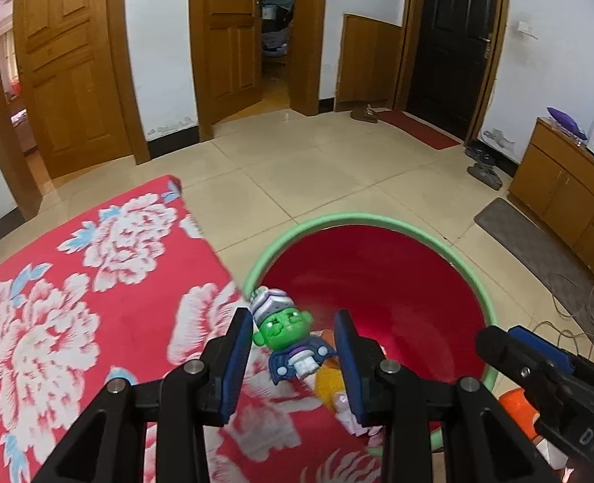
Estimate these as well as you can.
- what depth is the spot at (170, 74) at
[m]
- 1.222m
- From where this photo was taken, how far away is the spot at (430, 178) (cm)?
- 142.6cm
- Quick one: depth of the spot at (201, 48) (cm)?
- 122.6cm
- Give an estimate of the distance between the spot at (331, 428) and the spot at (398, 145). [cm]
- 190.0cm
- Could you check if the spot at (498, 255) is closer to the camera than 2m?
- yes
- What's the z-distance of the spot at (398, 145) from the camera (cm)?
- 171.8cm
